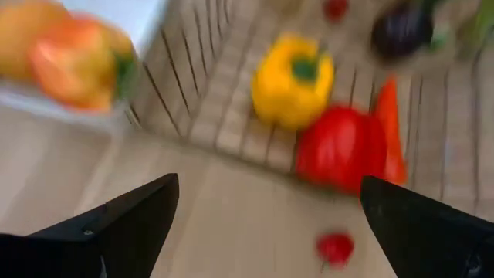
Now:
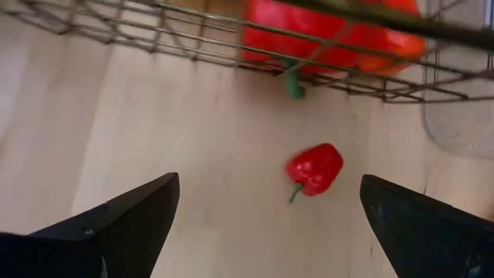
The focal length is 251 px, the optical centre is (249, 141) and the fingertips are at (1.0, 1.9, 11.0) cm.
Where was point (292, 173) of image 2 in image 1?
[324, 252]
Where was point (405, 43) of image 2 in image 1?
[394, 175]
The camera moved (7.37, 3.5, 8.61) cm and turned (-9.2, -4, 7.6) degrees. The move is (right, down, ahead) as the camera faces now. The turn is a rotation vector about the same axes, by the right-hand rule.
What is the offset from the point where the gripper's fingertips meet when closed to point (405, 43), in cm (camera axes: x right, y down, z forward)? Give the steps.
Same point in image 1: (394, 175)
Lens distortion: small
Corrected for the turn = (394, 175) rotated by (9.2, 4, -7.6) degrees = (419, 114)
Disparity in y = 114 - 43 = 71 px
Pixels from centre = 114 - 141 = -27 px
Depth = (focal length * move down - pixels from centre * move ahead) / disparity = (251 * 3.5 - (-27) * 8.61) / 71 = (878.5 - (-232.47)) / 71 = 1110.97 / 71 = 15.6 cm
Right of the camera ~ 9.9 cm
Down from the camera ~ -6.2 cm
Offset = (right, down, depth) - fingertips = (9.9, -6.2, 15.6) - (1.0, 1.9, 11.0) = (8.9, -8.1, 4.6) cm
Between the fingers? no
